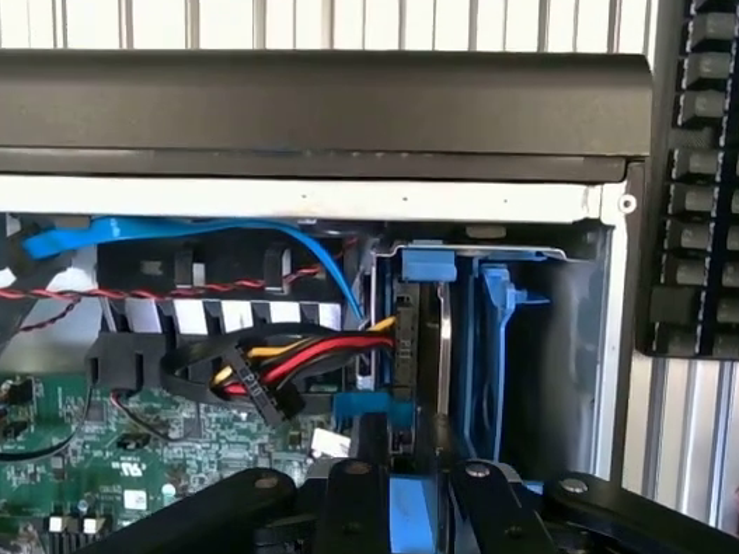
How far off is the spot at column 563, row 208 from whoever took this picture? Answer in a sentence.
From the lens, the spot at column 563, row 208 is about 15.5 cm away.
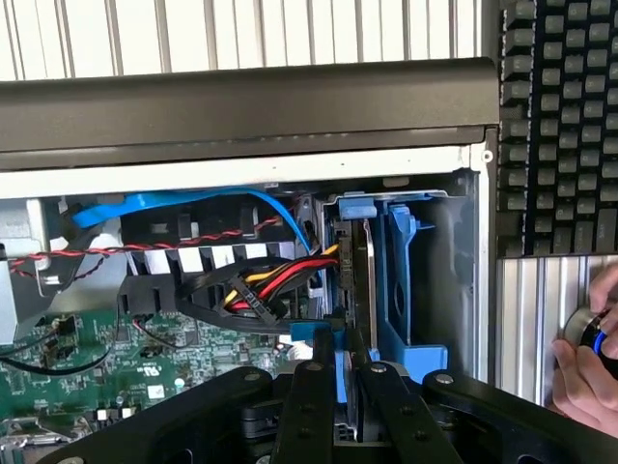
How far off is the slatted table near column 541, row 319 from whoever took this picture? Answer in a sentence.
From the lens, the slatted table near column 541, row 319 is about 35.8 cm away.
